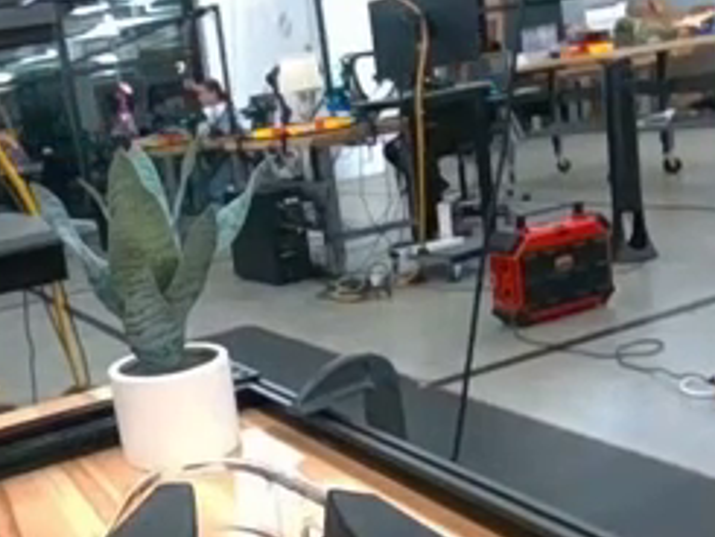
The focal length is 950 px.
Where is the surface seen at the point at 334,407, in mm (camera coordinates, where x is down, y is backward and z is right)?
(111, -755, -21)

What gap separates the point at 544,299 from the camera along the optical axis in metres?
3.74

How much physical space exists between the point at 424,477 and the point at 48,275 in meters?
0.66

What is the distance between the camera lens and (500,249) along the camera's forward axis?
149.28 inches

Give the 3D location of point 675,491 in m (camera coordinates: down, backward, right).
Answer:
(0.536, -2.375, 0.739)

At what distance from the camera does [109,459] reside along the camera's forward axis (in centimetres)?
72.5

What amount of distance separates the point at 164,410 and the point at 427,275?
3.93 m

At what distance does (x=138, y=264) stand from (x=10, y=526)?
0.685ft

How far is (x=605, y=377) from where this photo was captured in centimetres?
318.3

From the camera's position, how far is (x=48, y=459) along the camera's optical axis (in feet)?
2.40

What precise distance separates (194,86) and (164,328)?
14.890 ft

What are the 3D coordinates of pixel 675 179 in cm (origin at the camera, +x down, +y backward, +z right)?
(-48.0, -578.8, 173.7)

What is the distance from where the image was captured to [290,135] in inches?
173.33

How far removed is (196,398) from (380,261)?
12.671 feet

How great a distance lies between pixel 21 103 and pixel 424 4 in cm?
215.0

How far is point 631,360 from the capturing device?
3.35 m

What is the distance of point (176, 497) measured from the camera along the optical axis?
96 mm

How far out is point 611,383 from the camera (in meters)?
3.15
